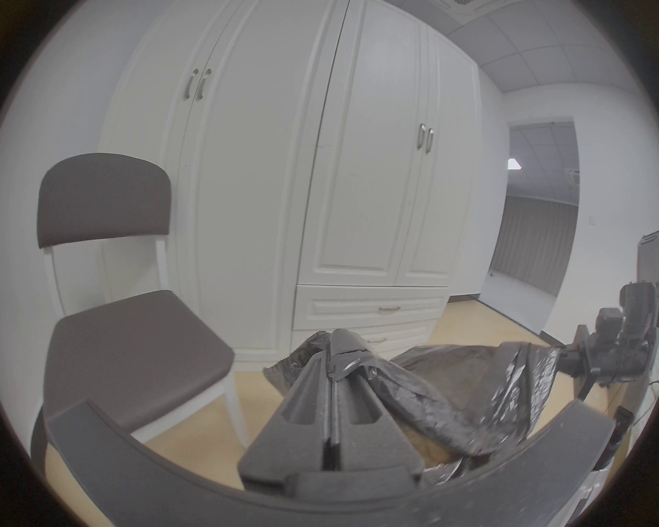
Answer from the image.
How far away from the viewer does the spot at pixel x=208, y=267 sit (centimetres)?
49.5 cm from the camera.

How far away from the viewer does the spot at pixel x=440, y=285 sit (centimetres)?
80.7 cm from the camera.

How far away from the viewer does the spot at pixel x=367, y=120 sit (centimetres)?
47.7 cm from the camera.

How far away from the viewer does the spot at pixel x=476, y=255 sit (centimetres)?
168.7 cm from the camera.

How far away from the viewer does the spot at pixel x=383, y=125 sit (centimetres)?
49.3 cm from the camera.

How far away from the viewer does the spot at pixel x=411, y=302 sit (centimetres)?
76.4 cm from the camera.

